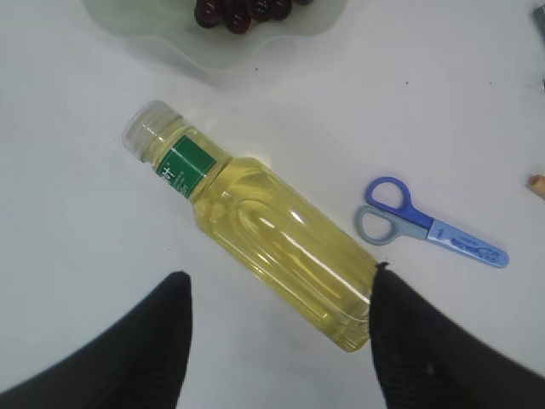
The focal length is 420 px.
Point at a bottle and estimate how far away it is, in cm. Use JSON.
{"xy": [263, 226], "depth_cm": 26.0}
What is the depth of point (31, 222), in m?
0.307
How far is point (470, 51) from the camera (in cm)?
32.6
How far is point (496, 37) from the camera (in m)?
0.327
